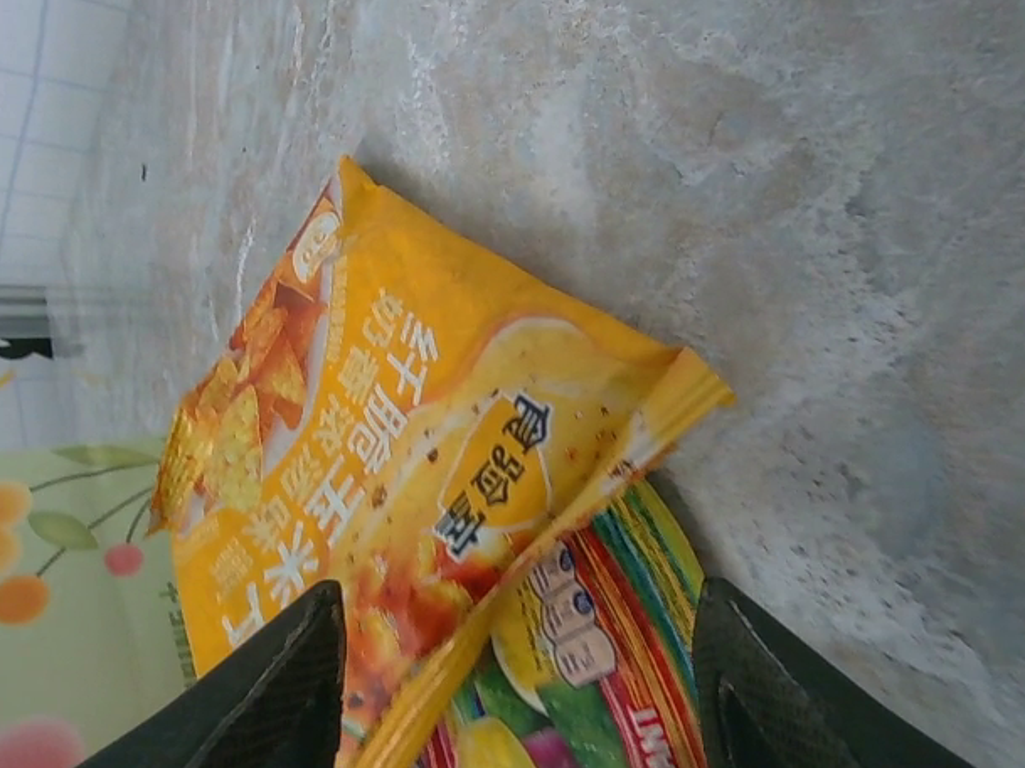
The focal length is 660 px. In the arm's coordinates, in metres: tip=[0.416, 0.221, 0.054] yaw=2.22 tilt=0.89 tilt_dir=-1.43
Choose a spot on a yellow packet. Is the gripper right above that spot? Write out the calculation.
Yellow packet: pixel (413, 411)
Going straight down, the gripper lands at: (664, 559)
Gap right in the picture ≈ -0.046 m
Gap up in the picture ≈ 0.025 m
Picture right, in the arm's axes = (cos(yaw), sin(yaw)) = (cos(2.22), sin(2.22)) = (-0.605, 0.797)
Picture up, in the arm's axes = (-sin(yaw), cos(yaw)) = (-0.797, -0.605)
Move = gap right × picture right + gap up × picture up = -0.046 × (-0.605, 0.797) + 0.025 × (-0.797, -0.605) = (0.008, -0.052) m
Goal = tip + move = (0.416, 0.221) + (0.008, -0.052) = (0.424, 0.169) m
Distance to move = √(0.008² + (-0.052)²) = 0.053 m
Lined up (within 0.02 m)? 0.053 ≥ 0.02, so no
